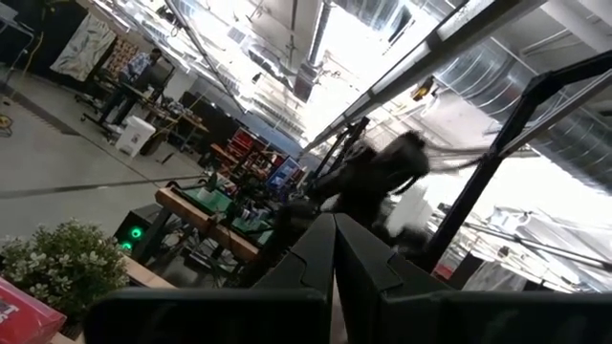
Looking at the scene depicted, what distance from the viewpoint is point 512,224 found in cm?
463.4

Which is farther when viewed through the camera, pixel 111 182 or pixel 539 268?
pixel 539 268

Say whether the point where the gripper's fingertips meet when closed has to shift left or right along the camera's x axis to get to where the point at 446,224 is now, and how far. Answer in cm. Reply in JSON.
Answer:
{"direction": "right", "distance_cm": 35.0}

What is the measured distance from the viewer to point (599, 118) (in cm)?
224.3

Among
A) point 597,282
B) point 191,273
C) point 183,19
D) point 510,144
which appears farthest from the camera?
point 183,19

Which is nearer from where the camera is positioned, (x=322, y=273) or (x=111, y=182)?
(x=322, y=273)

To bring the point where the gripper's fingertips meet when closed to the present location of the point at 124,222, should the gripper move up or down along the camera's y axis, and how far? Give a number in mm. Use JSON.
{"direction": "down", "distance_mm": 312}

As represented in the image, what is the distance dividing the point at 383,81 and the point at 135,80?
424.2 cm

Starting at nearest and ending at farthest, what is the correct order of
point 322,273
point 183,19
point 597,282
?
point 322,273 < point 597,282 < point 183,19

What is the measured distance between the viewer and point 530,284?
2.792 metres

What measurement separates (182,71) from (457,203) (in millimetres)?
5293

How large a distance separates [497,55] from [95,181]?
4.048m

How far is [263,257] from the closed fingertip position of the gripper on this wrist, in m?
0.442

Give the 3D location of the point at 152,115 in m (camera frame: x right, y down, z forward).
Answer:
(-2.595, -0.995, 5.148)

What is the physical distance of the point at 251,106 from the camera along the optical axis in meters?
5.159

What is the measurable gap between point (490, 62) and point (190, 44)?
4403 millimetres

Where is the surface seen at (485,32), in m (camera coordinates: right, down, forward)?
(0.805, -0.648, 1.393)

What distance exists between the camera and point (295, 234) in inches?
16.46

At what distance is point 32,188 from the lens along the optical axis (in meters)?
2.632

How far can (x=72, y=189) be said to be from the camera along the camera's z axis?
2989 millimetres

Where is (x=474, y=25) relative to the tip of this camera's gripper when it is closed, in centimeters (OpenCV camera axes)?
(74.4, -69.5, 127.8)

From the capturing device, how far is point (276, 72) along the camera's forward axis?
196.49 inches

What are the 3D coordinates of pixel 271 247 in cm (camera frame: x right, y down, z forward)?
(-5.9, 11.7, 50.0)

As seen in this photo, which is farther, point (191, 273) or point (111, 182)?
point (111, 182)

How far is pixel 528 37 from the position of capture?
2.195 metres

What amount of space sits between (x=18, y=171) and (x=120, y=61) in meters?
2.862

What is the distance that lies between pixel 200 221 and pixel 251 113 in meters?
3.710
